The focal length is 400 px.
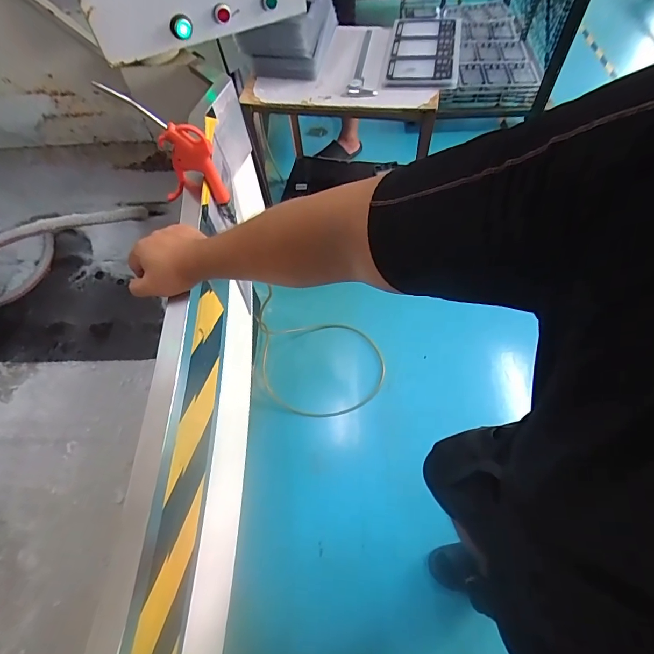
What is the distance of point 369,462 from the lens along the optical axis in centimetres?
126.2

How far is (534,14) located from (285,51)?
1.507 meters

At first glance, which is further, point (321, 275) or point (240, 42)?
point (240, 42)

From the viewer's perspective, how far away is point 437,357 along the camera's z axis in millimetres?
1149

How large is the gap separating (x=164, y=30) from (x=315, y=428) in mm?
1094

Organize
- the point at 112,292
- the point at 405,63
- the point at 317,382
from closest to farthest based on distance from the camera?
the point at 112,292 → the point at 405,63 → the point at 317,382

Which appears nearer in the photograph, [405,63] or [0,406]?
[0,406]

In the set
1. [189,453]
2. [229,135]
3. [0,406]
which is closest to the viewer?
[189,453]

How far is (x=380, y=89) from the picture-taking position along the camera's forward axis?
1155 millimetres

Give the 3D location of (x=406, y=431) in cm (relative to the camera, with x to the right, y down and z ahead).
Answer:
(24.8, 32.5, 124.1)

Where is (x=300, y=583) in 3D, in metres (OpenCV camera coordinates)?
(-0.073, 0.717, 1.111)

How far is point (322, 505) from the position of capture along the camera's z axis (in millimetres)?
1221

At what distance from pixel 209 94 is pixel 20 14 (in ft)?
1.372

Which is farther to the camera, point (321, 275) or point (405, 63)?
point (405, 63)

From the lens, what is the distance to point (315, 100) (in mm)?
1151

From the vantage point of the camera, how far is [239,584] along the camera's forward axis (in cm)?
107.4

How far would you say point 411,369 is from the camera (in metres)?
1.180

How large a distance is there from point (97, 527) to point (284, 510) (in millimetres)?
731

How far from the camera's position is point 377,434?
1260mm

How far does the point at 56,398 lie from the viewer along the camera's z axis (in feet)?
2.131

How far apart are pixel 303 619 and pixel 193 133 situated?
117.0 cm

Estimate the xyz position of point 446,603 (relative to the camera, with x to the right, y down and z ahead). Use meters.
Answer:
(0.331, 0.765, 1.100)

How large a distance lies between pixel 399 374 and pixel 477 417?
26.4 cm
